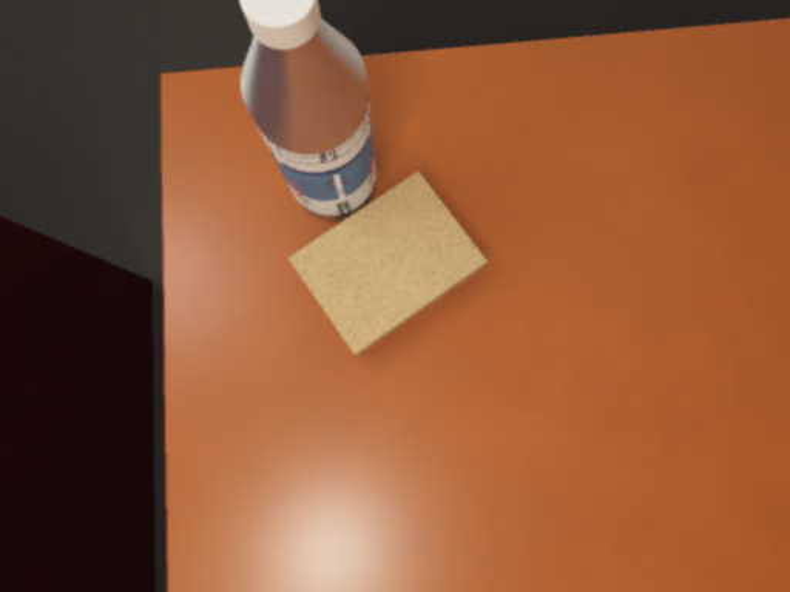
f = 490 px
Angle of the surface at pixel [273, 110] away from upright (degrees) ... 27 degrees
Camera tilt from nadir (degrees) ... 10 degrees
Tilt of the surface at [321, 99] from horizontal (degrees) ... 63 degrees
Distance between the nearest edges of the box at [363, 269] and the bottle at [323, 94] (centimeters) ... 0.5 cm
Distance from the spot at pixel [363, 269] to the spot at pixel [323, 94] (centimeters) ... 13.4 cm
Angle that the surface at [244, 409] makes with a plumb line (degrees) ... 90 degrees
